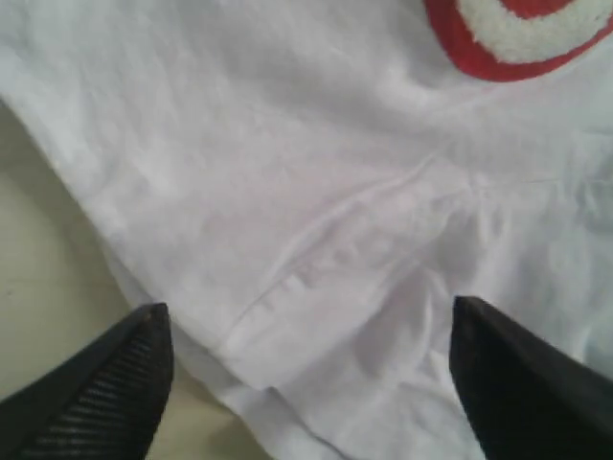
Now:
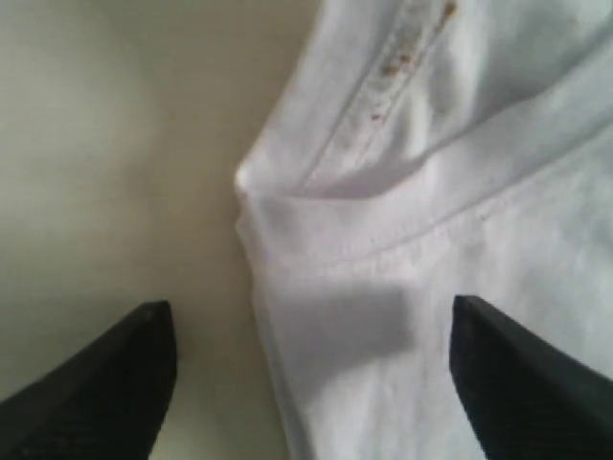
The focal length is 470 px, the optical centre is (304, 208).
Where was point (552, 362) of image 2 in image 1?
on the gripper
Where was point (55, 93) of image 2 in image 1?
out of view
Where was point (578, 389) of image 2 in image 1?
on the gripper
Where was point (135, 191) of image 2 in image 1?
out of view
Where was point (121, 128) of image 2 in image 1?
out of view
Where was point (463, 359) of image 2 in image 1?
on the gripper
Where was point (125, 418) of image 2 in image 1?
on the gripper
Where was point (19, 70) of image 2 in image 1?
out of view
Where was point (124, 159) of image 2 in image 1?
out of view
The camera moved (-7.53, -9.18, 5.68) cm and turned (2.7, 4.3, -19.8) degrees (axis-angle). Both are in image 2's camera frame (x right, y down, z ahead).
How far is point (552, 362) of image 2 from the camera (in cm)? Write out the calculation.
Same point in image 1: it moves with the camera, so can't triangulate
Estimated depth ≈ 8.4 cm
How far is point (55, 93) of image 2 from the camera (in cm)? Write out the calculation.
Same point in image 1: out of view, so can't triangulate
Estimated depth ≈ 11.4 cm
